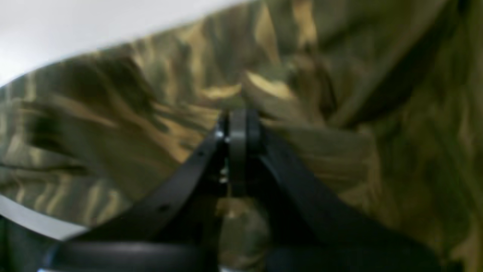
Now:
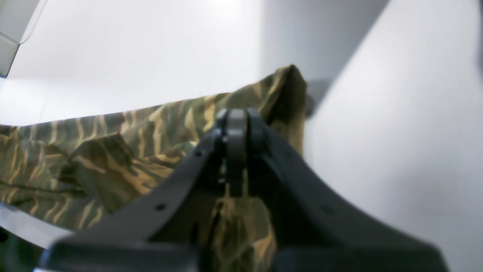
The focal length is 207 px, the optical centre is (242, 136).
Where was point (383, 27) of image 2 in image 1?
out of view
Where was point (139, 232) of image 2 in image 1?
on the gripper
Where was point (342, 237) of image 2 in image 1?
on the gripper
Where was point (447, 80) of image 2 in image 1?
out of view
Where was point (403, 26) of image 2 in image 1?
out of view
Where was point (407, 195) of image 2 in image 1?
out of view
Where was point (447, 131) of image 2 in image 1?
out of view
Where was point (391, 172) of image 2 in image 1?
out of view
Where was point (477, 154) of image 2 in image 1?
out of view
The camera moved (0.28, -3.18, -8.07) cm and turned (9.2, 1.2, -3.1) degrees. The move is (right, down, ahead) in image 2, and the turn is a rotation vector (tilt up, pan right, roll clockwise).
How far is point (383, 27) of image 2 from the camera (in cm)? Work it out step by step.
Match in image 1: out of view, so can't triangulate
Depth ~ 21.4 cm
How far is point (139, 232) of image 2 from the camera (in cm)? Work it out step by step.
Match in image 1: it moves with the camera, so can't triangulate
Depth ~ 5.0 cm
